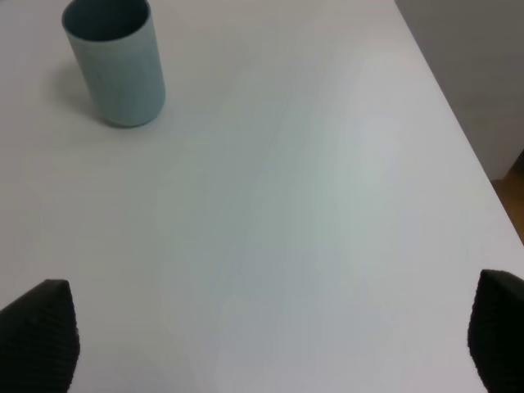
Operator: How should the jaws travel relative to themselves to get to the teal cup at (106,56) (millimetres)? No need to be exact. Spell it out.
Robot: one hundred seventeen millimetres left, then twenty-three millimetres up, then three hundred thirteen millimetres forward
